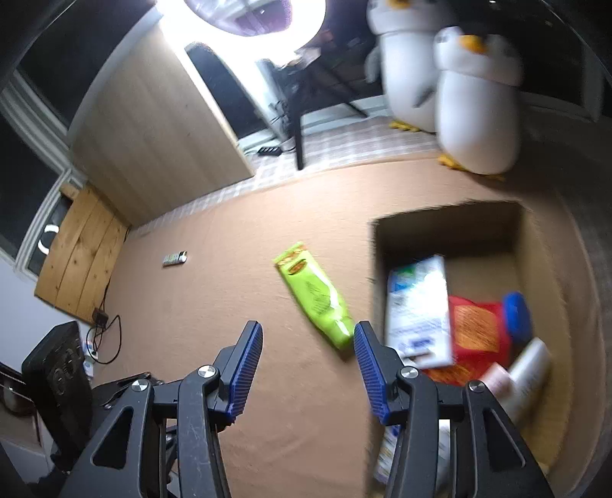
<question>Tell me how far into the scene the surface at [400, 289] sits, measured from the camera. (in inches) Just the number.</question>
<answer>8.4</answer>
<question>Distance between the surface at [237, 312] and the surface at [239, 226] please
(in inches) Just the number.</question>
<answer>6.2</answer>
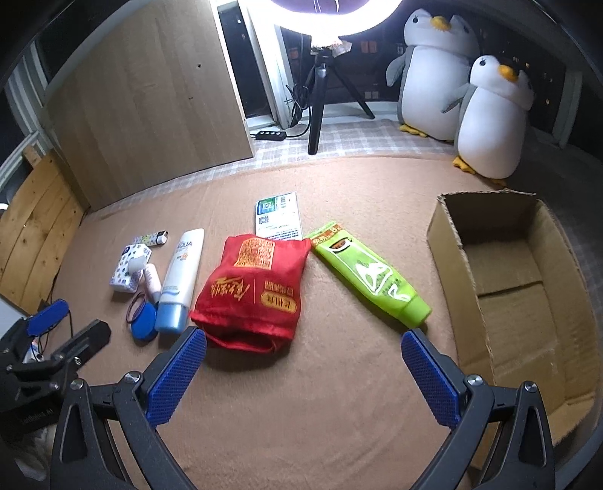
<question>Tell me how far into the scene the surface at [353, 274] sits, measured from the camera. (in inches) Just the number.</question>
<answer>8.8</answer>
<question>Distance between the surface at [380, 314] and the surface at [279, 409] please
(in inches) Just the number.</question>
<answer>5.1</answer>
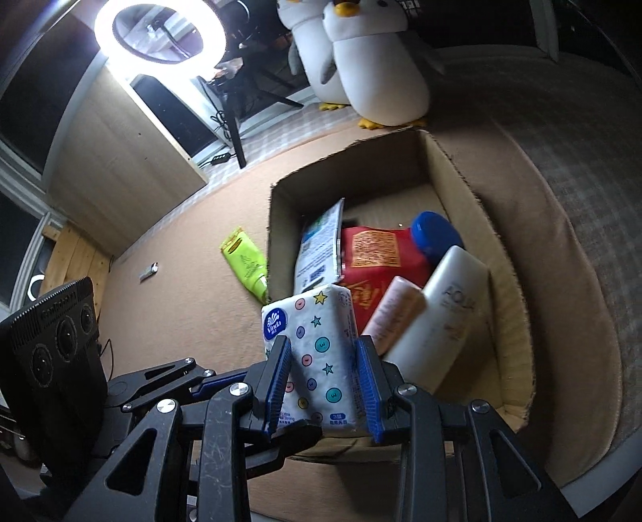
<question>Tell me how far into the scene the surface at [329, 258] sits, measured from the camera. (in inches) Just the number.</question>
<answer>7.7</answer>
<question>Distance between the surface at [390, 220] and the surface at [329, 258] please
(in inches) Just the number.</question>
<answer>3.5</answer>
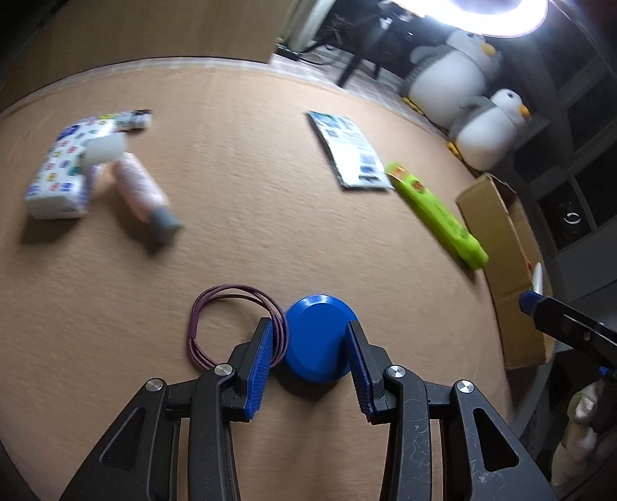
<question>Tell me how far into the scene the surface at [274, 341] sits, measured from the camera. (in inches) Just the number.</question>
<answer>4.6</answer>
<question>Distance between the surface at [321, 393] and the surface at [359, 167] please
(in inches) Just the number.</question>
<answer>7.4</answer>
